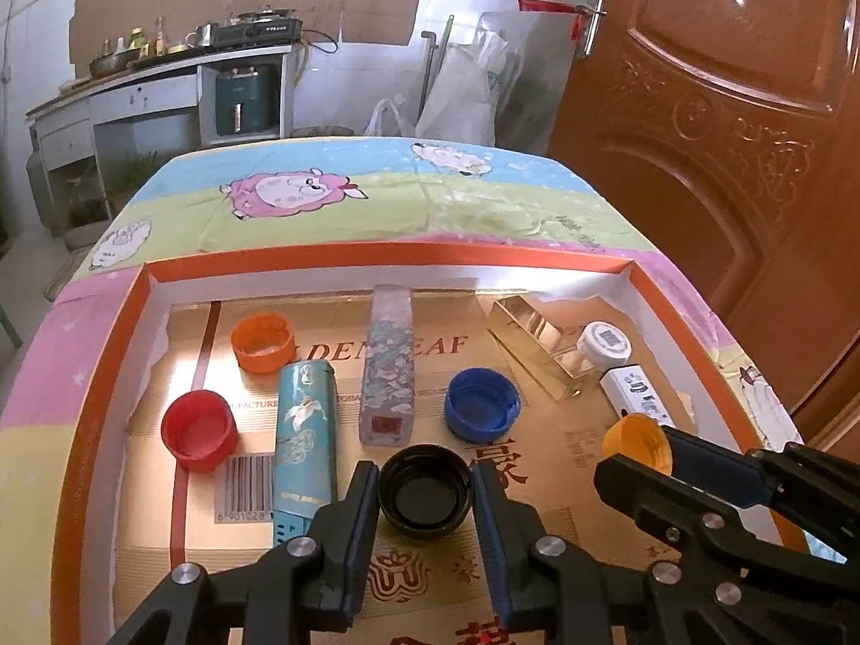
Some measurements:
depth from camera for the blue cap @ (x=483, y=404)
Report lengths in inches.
6.3 in
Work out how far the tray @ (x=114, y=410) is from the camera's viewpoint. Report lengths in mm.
125 mm
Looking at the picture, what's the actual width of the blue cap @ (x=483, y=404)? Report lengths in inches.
1.2 in
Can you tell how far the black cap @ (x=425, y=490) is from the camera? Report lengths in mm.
128 mm
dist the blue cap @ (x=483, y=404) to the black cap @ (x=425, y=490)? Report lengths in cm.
4.9 cm
